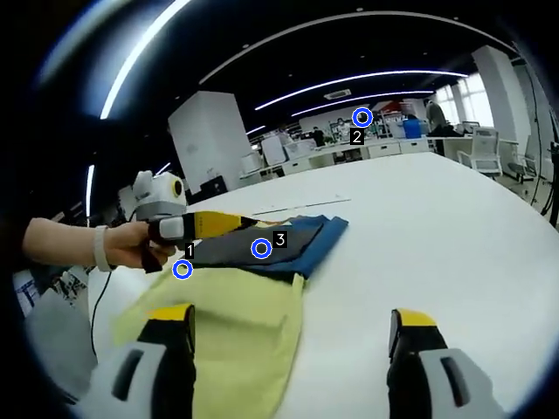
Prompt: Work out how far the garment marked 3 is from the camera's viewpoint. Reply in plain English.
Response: Depth: 29.9 centimetres.

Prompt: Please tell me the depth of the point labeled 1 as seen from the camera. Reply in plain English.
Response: The depth is 33.2 centimetres.

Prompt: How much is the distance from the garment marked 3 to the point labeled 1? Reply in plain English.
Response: I'd say 18.8 centimetres.

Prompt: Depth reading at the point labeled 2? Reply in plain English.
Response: About 484.8 centimetres.

